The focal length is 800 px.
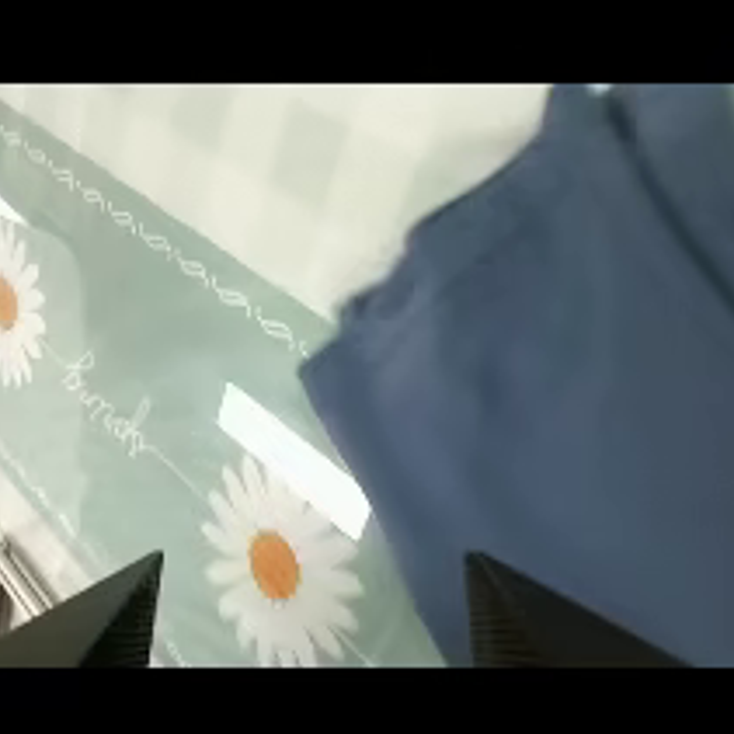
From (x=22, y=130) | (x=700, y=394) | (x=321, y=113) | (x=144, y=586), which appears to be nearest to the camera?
(x=144, y=586)

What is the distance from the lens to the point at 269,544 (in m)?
0.430

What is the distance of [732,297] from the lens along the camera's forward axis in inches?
10.24

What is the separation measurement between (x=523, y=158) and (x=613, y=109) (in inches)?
1.38

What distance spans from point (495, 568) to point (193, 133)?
1.081 feet

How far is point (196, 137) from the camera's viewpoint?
1.422 feet

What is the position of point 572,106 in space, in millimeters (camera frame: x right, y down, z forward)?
(70, -89, 288)

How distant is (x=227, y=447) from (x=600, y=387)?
8.88 inches

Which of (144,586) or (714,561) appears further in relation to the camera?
(714,561)

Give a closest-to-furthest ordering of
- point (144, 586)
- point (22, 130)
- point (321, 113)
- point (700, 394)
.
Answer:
point (144, 586)
point (700, 394)
point (321, 113)
point (22, 130)

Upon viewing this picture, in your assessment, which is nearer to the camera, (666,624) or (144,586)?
(144,586)

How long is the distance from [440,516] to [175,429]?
202 millimetres

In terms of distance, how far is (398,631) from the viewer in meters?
0.371

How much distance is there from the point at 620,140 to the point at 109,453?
0.390 metres

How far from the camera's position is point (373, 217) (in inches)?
14.00

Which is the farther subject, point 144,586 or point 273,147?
point 273,147

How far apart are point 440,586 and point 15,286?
0.429 meters

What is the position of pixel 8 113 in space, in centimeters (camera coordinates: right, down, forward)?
(-26.2, -18.6, 58.1)

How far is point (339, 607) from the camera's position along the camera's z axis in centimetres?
39.8

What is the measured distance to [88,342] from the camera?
536mm

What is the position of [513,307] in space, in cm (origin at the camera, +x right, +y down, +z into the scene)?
(5.6, -2.2, 31.3)

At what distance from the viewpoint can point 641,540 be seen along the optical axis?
28.7 centimetres

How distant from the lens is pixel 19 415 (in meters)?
0.626
